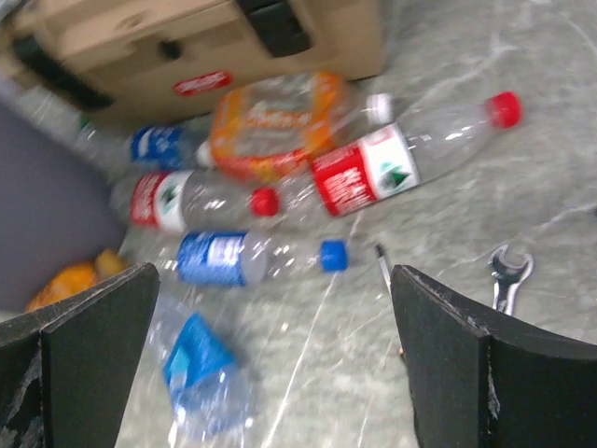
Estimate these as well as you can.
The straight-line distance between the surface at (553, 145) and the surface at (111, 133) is 52.3 centimetres.
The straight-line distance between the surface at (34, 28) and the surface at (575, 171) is 53.8 centimetres.
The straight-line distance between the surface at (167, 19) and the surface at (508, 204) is 35.4 centimetres.
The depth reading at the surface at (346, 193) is 37.5 centimetres.
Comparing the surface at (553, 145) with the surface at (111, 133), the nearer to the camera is the surface at (553, 145).
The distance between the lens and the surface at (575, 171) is 35.6 centimetres.
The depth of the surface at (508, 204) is 36.7 centimetres.
